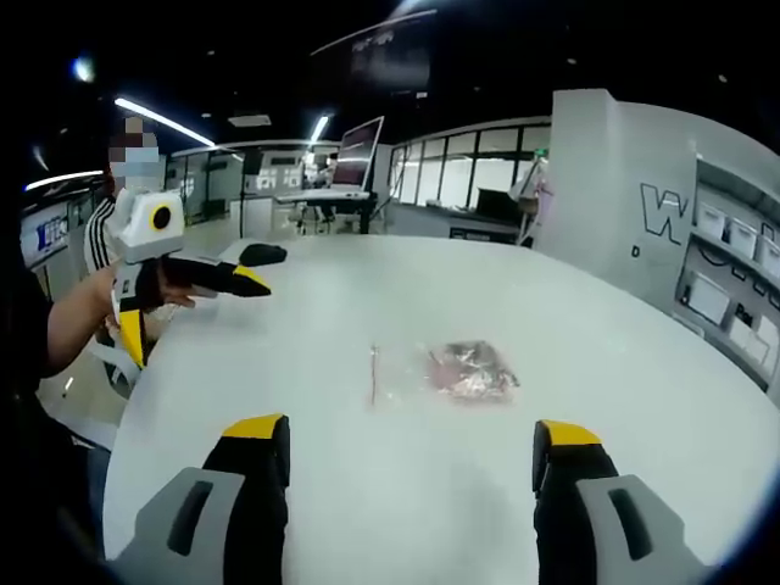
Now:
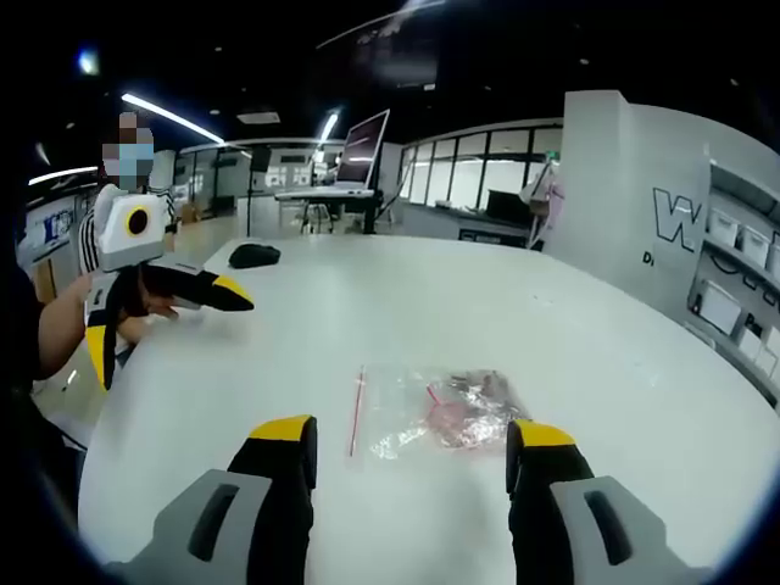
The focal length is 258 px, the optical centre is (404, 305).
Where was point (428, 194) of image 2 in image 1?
[418, 194]
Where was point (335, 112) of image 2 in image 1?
[326, 115]
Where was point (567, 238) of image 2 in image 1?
[556, 234]
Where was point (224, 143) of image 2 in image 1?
[215, 146]
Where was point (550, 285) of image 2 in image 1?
[536, 277]
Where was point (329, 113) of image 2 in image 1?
[320, 116]
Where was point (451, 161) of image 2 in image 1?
[441, 160]
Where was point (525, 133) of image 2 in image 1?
[514, 132]
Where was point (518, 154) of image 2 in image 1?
[507, 152]
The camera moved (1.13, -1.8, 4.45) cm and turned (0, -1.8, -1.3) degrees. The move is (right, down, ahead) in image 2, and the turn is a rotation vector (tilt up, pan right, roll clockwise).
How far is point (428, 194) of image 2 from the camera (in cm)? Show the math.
Match in image 1: (418, 194)
Lens distortion: too large to triangulate
Estimated depth: about 510.4 cm
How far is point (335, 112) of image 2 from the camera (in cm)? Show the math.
Match in image 1: (326, 115)
Lens distortion: too large to triangulate
Estimated depth: about 372.5 cm
